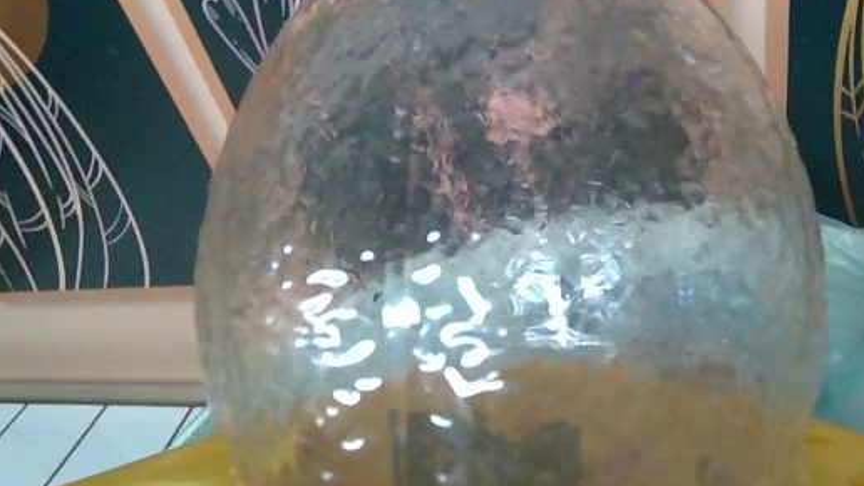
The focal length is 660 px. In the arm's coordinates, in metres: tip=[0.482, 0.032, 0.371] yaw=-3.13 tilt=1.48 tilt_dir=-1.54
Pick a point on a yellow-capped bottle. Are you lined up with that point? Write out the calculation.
Yellow-capped bottle: pixel (513, 329)
Going straight down, the gripper lands at: (521, 445)
Error right in the image ≈ 0.006 m
Error up in the image ≈ -0.014 m, ignoring height (the point only appears above the landing spot because of the viewpoint)
Image right, in the arm's axes = (cos(yaw), sin(yaw)) = (cos(-3.13), sin(-3.13)) = (-1.000, -0.012)
Image up, in the arm's axes = (-sin(yaw), cos(yaw)) = (0.012, -1.000)
Move = error right × image right + error up × image up = 0.006 × (-1.000, -0.012) + (-0.014) × (0.012, -1.000) = (-0.006, 0.014) m
Target = tip + move = (0.482, 0.032) + (-0.006, 0.014) = (0.476, 0.046) m
Length of the move = √((-0.006)² + 0.014²) = 0.015 m
Lined up (within 0.02 m)? 0.015 < 0.02, so yes
